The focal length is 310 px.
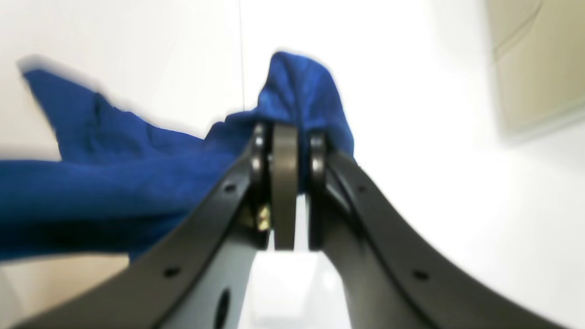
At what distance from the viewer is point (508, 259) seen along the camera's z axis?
35.2cm

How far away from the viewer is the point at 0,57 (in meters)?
0.445

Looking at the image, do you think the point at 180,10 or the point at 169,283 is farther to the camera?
the point at 180,10

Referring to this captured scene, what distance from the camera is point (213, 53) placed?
16.46 inches

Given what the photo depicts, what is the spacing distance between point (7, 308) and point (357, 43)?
571 millimetres

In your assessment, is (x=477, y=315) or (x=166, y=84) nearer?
(x=477, y=315)

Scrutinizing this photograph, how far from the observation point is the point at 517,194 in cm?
36.1

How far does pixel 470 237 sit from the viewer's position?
360 millimetres

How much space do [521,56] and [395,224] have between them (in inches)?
15.47

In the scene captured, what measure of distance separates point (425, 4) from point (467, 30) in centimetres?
6.4

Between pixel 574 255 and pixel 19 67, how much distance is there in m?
0.768

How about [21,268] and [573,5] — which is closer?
[573,5]

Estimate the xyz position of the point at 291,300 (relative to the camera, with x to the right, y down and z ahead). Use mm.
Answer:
(-2, 165, 370)

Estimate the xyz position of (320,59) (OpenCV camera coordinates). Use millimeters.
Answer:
(37, -140, 405)

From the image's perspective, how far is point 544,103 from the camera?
1.057 ft

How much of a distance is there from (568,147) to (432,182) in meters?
0.168

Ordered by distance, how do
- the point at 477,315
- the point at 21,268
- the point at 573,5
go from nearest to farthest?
1. the point at 477,315
2. the point at 573,5
3. the point at 21,268

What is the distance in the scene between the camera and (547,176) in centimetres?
36.0

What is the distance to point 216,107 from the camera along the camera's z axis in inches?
16.05

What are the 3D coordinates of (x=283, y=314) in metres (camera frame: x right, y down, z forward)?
(-0.011, 0.182, 0.370)

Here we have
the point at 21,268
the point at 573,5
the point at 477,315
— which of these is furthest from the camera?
the point at 21,268

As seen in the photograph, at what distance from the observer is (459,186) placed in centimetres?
37.0

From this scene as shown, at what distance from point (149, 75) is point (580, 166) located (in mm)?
560
